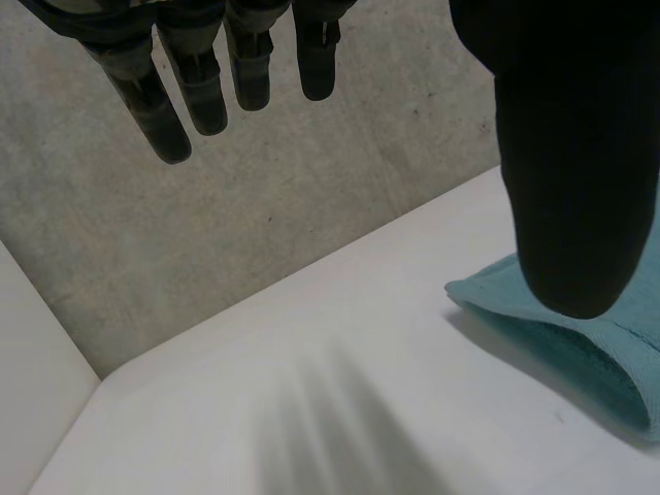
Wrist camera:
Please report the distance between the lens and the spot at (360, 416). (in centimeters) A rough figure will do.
29cm
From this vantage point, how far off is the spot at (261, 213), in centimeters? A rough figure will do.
66cm
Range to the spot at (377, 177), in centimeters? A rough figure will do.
70cm
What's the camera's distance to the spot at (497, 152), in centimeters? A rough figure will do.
75cm
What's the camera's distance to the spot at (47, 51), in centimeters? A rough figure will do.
56cm
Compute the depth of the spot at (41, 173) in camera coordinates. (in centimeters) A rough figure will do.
58cm
